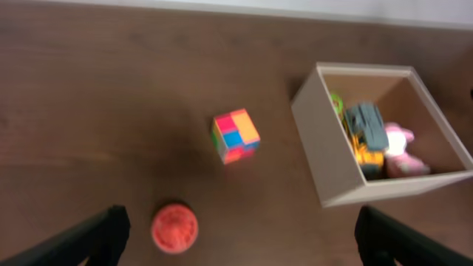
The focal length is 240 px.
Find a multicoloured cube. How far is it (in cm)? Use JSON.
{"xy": [235, 136], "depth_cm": 32.5}
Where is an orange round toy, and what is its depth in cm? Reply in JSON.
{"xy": [174, 227], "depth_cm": 27.7}
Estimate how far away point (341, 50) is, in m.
0.553
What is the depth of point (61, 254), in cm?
6.4
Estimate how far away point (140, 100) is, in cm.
38.2
